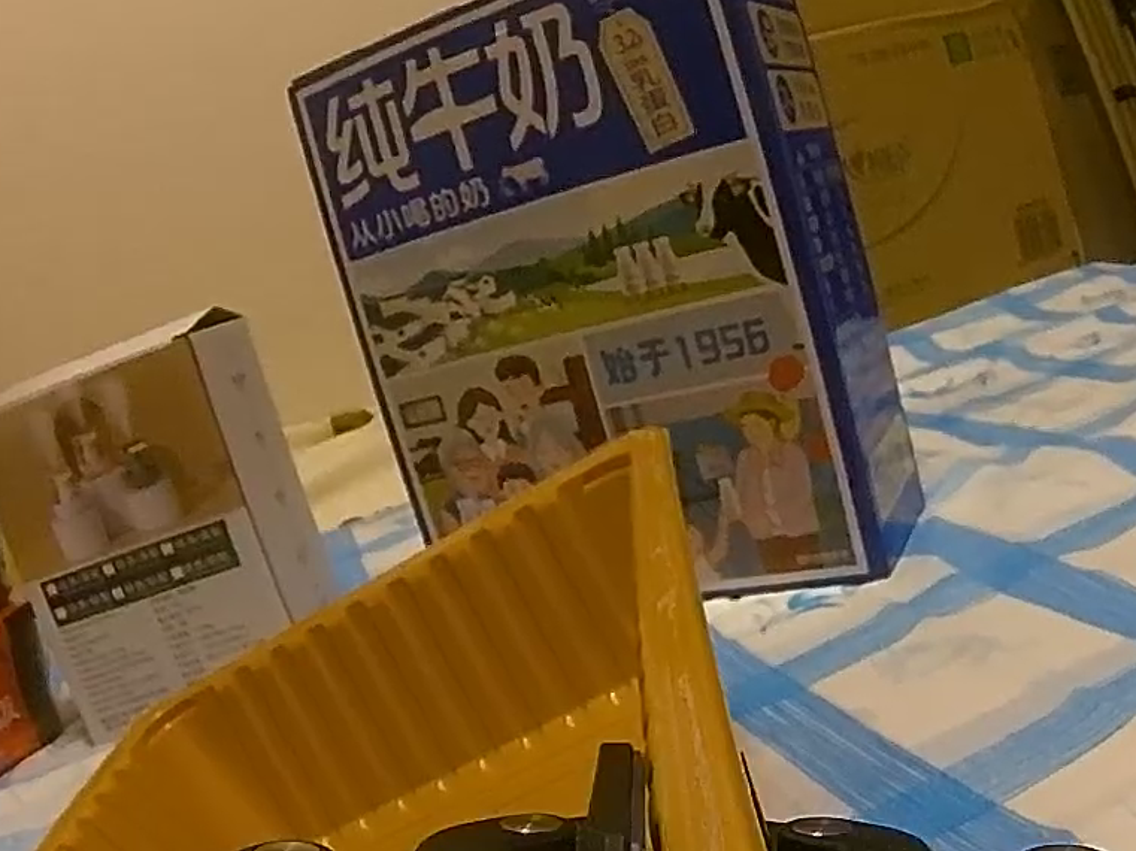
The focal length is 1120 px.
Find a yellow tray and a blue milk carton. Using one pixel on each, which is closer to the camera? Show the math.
Yellow tray: at (459, 690), depth ≈ 34.8 cm
Blue milk carton: at (582, 185), depth ≈ 44.9 cm
Comparison: 34.8 < 44.9
Closer to the camera: yellow tray
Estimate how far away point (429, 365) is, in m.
0.509
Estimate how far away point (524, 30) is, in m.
0.434
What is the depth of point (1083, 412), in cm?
58.6
